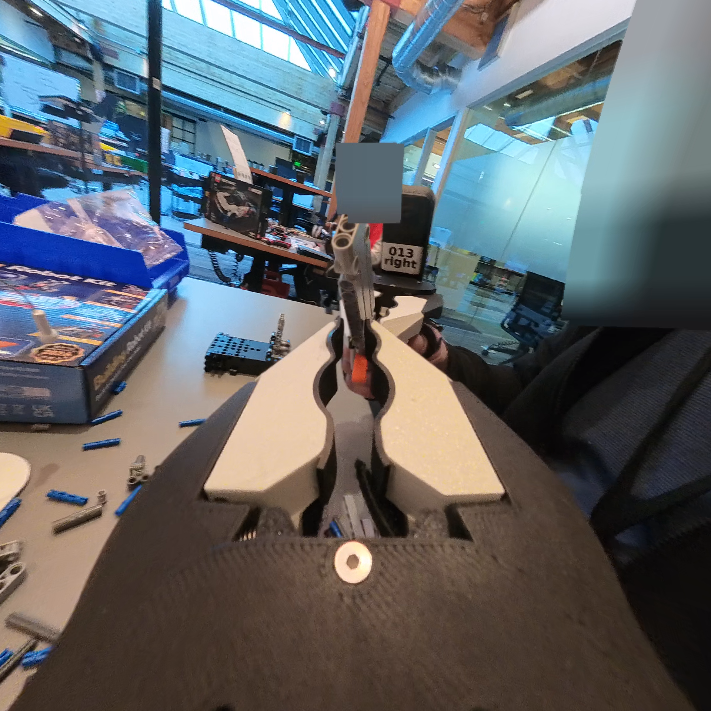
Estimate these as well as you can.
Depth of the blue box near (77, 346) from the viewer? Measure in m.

Estimated at 0.259 m.

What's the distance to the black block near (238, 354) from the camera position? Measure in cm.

It's roughly 39.2 cm from the lens.

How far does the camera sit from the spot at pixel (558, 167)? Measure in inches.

Depth: 89.6 in.

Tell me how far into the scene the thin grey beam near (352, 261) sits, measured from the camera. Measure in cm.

10.9 cm from the camera.

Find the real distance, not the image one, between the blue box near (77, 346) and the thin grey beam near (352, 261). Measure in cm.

Around 28.5 cm.

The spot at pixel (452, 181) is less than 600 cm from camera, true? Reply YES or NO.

YES

